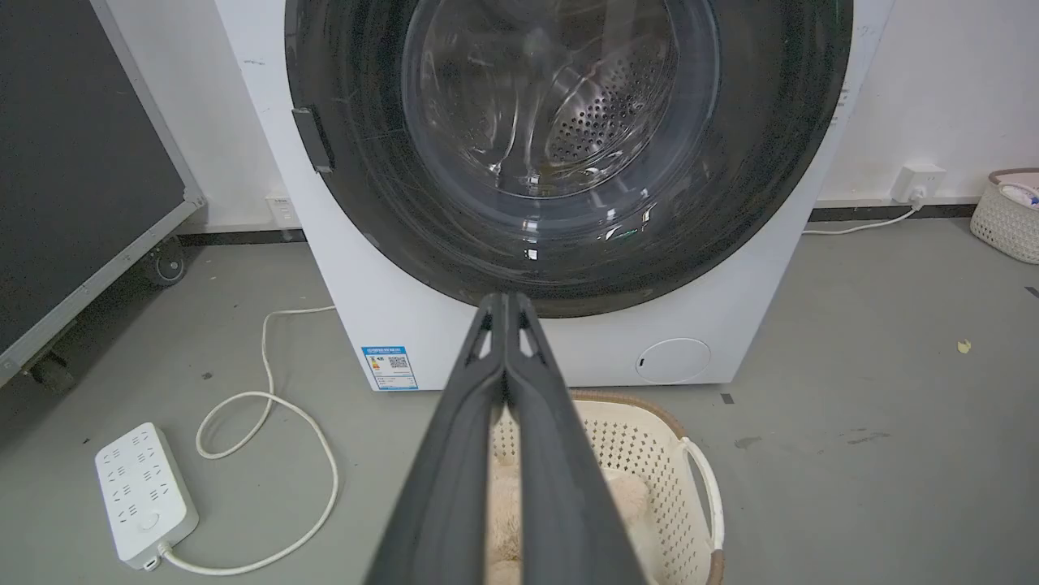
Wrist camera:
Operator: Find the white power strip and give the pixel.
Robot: column 142, row 496
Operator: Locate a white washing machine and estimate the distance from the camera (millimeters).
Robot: column 390, row 318, 562 mm
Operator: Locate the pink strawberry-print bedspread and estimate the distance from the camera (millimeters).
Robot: not in view
